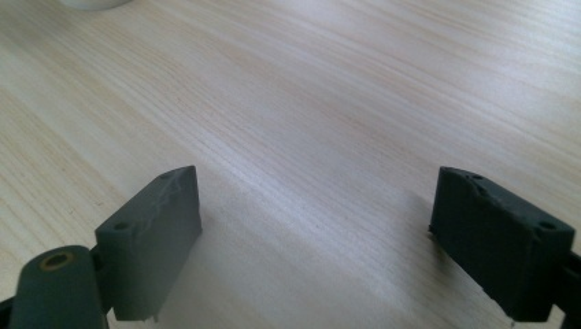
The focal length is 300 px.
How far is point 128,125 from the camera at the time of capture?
12.5 cm

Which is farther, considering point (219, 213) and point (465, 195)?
point (219, 213)

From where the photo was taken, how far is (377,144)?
0.397ft

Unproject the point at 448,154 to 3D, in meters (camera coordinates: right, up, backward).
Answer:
(0.064, 0.004, -0.119)

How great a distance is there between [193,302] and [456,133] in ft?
0.390

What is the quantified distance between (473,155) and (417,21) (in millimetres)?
82

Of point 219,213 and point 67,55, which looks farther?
point 67,55

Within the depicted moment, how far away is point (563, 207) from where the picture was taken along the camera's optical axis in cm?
10.9

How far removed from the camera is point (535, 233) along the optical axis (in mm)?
58

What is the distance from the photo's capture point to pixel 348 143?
12.2 cm

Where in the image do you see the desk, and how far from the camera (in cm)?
[329, 103], 13.1 cm

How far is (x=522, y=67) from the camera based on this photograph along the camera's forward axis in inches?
5.56

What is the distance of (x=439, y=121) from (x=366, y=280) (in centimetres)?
7.5

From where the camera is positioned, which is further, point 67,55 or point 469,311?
point 67,55

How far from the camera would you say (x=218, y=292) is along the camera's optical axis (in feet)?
0.309

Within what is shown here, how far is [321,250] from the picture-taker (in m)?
0.101

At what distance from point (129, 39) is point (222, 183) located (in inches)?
3.84

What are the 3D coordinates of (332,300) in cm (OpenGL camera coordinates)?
(1.4, -4.3, -9.3)
